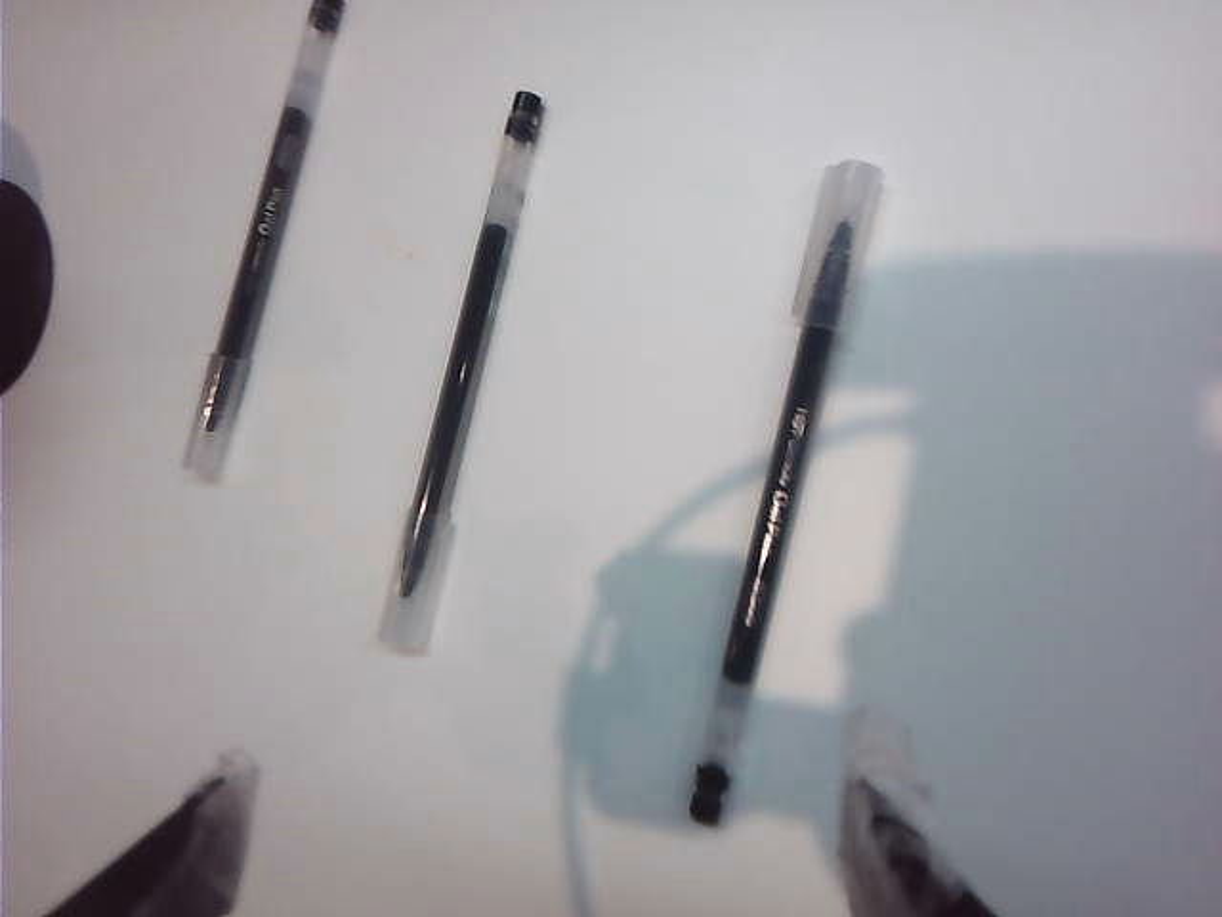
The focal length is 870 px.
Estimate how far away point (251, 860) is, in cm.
25.9
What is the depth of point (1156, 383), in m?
0.174
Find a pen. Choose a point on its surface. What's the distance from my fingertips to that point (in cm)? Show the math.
Where the fingertips would meet: at (540, 794), depth ≈ 9.6 cm
Pen: at (850, 182), depth ≈ 20.1 cm
Forward = object depth - fingertip depth = 20.1 - 9.6 = 10.5 cm
Right of the fingertips ≈ 6.2 cm
Down from the fingertips ≈ -10.0 cm
Straight-line distance = sqrt(forward^2 + right^2 + down^2) = sqrt(10.5^2 + 6.2^2 + (-10.0)^2) = 15.8 cm
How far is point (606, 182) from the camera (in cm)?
22.6
